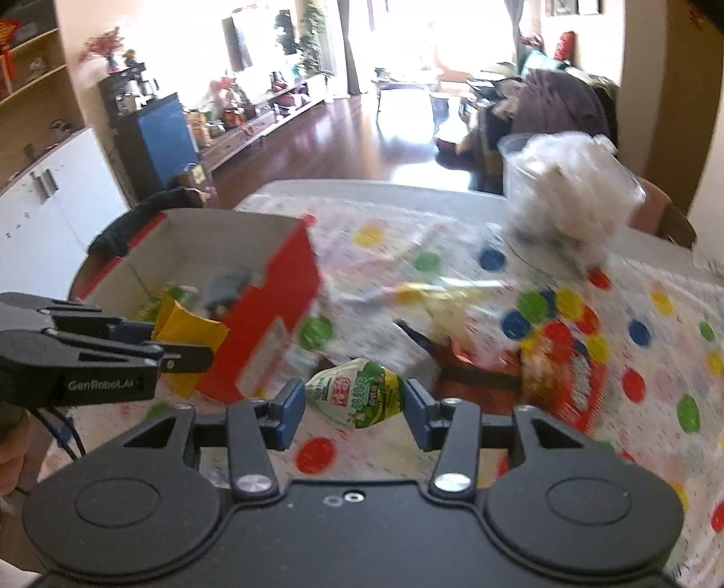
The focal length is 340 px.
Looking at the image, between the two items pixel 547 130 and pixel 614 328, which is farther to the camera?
pixel 547 130

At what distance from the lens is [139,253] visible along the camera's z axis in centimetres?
44.7

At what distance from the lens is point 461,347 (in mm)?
354

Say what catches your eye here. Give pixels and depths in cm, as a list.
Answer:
- red bag (570, 375): 29.5 cm
- green-and-white wrapped snack (357, 393): 14.3 cm
- box (276, 308): 36.9 cm

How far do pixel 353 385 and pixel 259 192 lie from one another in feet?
2.160

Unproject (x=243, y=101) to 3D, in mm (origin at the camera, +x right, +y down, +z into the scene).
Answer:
(-1080, -2004, 2691)

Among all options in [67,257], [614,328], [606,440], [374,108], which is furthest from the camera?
[374,108]

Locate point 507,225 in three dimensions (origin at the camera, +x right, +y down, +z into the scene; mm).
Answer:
(249, -135, 502)

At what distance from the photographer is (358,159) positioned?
2600 mm

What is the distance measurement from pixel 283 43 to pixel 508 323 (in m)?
4.395

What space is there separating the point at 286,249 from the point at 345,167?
7.905ft

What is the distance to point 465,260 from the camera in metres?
0.470

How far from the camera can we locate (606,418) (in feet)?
0.921

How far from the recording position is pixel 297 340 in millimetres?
407

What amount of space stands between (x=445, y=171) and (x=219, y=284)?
2.266 meters

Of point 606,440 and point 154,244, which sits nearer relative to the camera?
point 606,440

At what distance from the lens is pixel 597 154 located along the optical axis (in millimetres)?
318

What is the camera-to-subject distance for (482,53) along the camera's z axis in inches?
126.99
